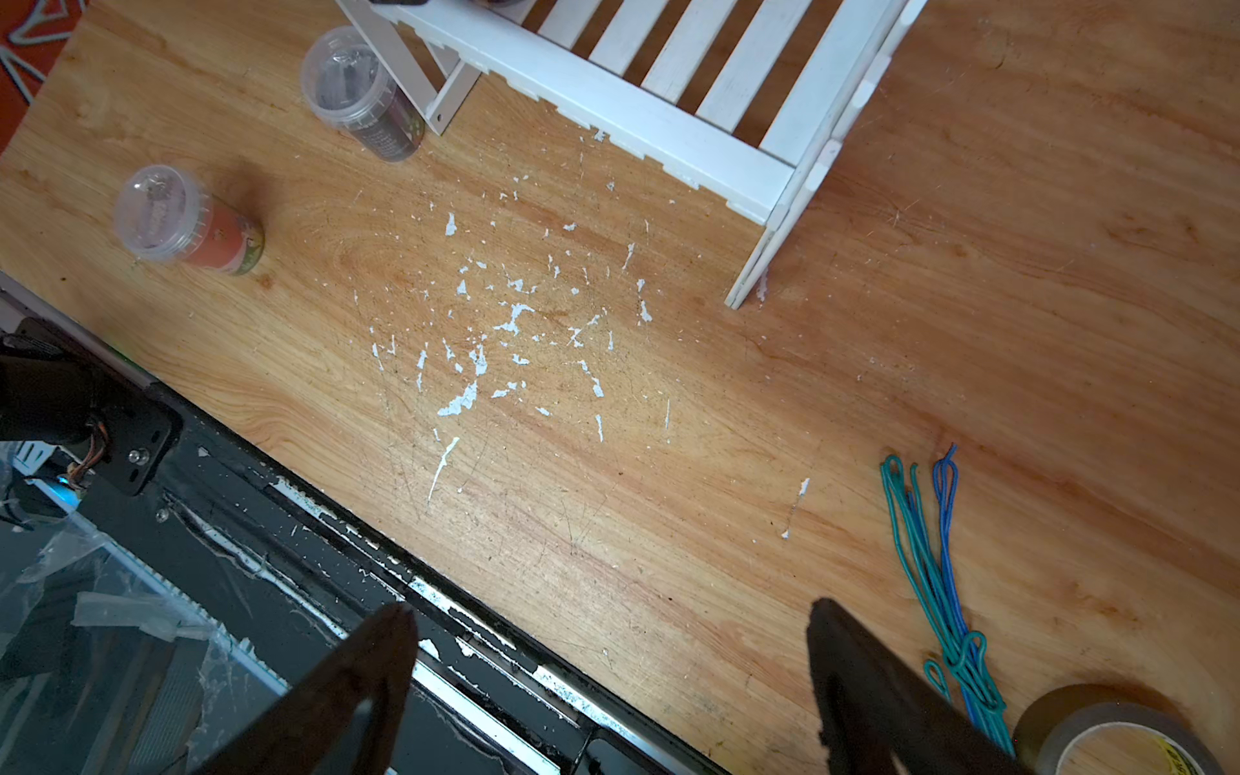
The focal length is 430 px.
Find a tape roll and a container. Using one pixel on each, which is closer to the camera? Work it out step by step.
Tape roll: pixel (1082, 708), depth ≈ 25.3 cm
Container: pixel (351, 90), depth ≈ 32.2 cm
Compare the depths: 25.3 < 32.2
Answer: tape roll
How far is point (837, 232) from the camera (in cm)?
32.0
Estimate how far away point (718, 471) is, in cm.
31.1
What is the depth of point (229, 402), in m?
0.37
